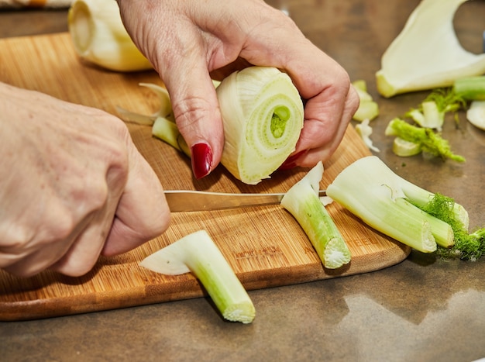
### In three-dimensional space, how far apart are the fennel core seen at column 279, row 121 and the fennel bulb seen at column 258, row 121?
roughly 1.6 cm

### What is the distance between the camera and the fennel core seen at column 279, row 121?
roughly 65.5 cm

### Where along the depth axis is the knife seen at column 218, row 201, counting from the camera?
roughly 65.3 cm

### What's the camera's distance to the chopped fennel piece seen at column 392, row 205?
roughly 63.2 cm

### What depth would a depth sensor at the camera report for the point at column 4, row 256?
roughly 52.3 cm

